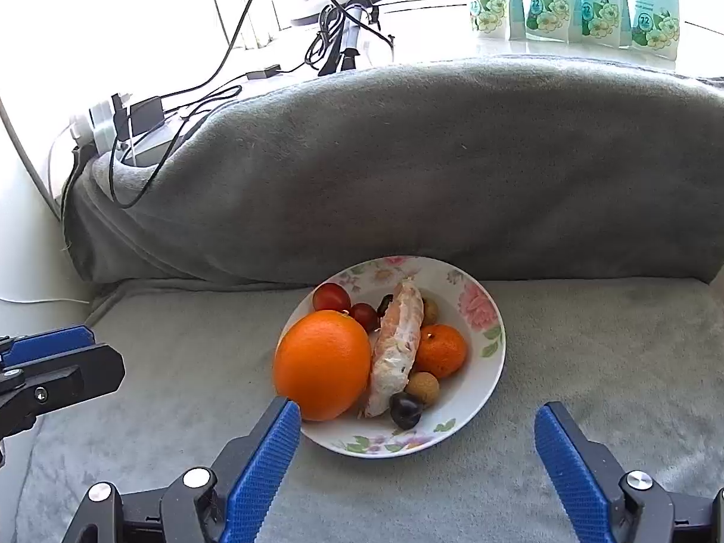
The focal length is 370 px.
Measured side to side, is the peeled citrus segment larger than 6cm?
No
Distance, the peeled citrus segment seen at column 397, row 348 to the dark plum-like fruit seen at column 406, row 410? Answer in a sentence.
I'd say 4.1cm.
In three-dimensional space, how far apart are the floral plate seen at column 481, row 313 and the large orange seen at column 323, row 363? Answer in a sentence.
I get 12.7cm.
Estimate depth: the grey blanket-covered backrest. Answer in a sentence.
It's 25.1cm away.
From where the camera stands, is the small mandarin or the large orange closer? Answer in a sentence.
The large orange is closer.
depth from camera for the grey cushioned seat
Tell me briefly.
Around 20.2cm.
